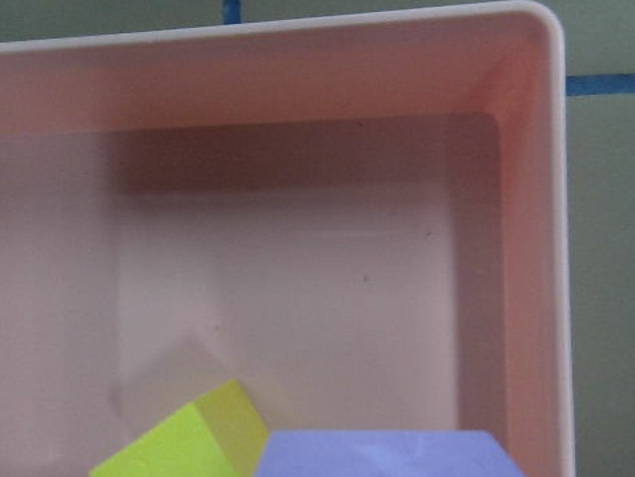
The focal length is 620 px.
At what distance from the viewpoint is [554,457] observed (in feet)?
0.701

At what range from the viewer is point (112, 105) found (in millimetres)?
315

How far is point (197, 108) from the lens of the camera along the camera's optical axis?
0.318 metres

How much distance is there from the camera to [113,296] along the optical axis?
34.7 cm

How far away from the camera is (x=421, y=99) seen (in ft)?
0.982

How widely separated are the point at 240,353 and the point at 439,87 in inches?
6.71

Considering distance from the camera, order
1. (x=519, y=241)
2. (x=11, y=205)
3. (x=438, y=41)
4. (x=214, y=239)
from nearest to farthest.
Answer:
(x=438, y=41) < (x=519, y=241) < (x=214, y=239) < (x=11, y=205)

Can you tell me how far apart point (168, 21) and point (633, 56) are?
248 millimetres

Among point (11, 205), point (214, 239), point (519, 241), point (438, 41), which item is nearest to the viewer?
point (438, 41)

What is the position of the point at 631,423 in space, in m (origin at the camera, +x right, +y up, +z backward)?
(0.154, -0.090, -0.294)

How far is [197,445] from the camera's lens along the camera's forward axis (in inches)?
10.64

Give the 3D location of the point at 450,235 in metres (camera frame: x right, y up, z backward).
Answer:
(0.068, 0.002, -0.314)

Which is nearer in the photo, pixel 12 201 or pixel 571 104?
pixel 571 104

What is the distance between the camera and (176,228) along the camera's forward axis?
0.342 metres

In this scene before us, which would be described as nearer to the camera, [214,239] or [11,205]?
[214,239]

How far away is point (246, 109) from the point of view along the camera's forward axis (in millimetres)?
317

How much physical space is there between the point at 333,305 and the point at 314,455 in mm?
185

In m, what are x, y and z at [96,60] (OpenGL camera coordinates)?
(-0.091, 0.073, -0.259)

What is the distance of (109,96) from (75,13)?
0.318ft

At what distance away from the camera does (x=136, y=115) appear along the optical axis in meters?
0.328

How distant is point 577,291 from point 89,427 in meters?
0.272

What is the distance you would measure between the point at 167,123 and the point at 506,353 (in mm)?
216

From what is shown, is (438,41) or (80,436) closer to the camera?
(438,41)
